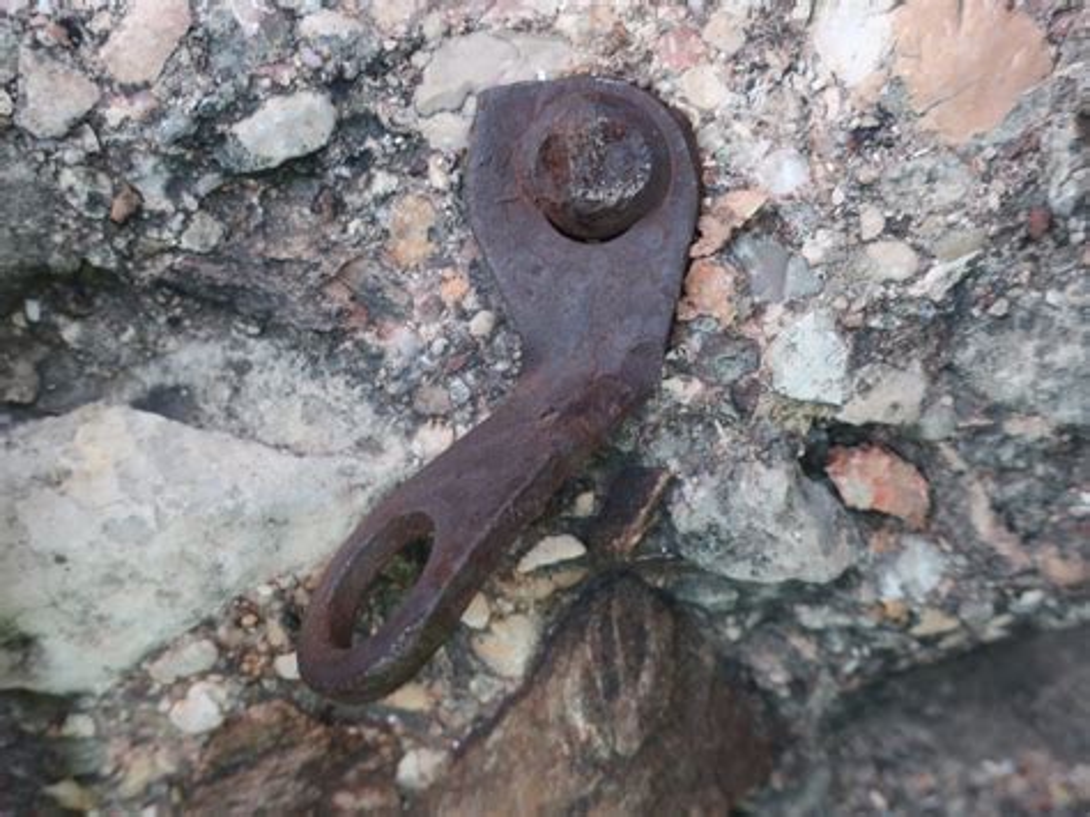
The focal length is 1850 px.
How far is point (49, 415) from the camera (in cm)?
31.5
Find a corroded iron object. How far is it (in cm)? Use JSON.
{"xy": [580, 355], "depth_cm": 30.4}
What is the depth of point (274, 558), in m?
0.317
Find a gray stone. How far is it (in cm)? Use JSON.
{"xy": [764, 525], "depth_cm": 31.5}
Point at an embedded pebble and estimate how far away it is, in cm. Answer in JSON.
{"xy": [281, 132], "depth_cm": 30.6}
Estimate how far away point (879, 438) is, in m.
0.318
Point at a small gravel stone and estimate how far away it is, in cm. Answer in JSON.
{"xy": [486, 67], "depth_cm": 31.1}
